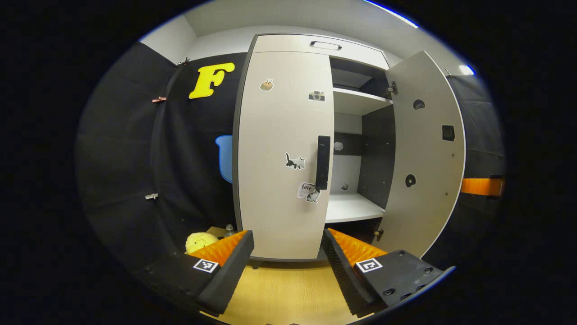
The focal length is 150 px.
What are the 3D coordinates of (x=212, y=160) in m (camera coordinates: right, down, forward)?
(-0.414, -0.029, 0.723)

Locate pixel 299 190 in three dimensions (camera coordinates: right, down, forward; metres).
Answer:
(0.030, 0.079, 0.377)

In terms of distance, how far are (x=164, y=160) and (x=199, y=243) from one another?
61.3 cm

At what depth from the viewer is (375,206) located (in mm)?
469

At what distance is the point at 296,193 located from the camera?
0.379 meters

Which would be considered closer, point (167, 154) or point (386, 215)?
point (386, 215)

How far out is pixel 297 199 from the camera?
381mm

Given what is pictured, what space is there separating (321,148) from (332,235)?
0.787 ft

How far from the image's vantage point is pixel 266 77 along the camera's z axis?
1.106 ft

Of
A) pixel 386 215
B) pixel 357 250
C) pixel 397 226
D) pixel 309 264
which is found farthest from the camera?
pixel 309 264

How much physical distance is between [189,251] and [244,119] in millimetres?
659

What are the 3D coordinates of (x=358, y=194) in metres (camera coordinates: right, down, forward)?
(0.348, 0.168, 0.634)

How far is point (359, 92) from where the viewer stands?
14.61 inches

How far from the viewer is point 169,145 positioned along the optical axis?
2.202ft

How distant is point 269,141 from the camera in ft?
1.180

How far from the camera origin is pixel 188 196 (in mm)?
742

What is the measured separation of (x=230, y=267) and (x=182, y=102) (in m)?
0.995

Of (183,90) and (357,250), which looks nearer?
(357,250)

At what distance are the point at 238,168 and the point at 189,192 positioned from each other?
0.638 metres

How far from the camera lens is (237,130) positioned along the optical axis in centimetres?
35.4

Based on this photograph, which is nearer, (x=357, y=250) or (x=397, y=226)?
(x=357, y=250)

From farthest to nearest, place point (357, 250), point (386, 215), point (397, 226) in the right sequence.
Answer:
point (386, 215) → point (397, 226) → point (357, 250)

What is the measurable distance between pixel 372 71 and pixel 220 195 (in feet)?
3.325
